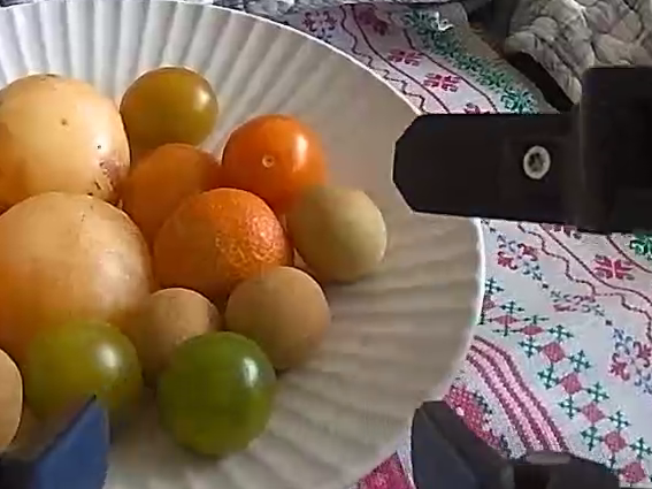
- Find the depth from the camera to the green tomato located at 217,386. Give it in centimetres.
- about 18.4 centimetres
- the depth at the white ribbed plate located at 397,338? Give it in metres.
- about 0.217 metres
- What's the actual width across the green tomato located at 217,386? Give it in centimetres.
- about 2.5 centimetres
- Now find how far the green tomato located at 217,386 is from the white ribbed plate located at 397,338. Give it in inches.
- about 2.2 inches
